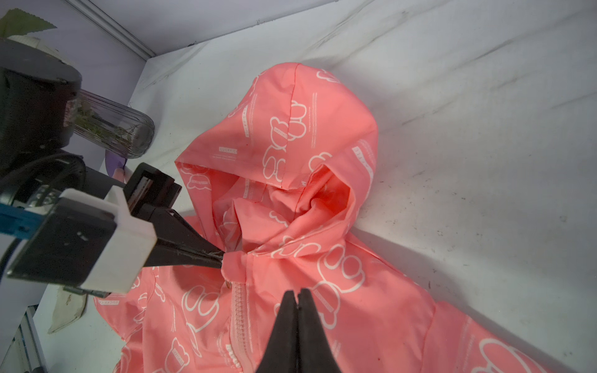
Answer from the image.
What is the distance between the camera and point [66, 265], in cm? 10.7cm
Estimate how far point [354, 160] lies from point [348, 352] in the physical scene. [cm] 14.2cm
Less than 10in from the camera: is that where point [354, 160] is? Yes
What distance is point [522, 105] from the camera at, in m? 0.174m
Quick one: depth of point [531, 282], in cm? 14.5cm
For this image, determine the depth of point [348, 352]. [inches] 6.3in
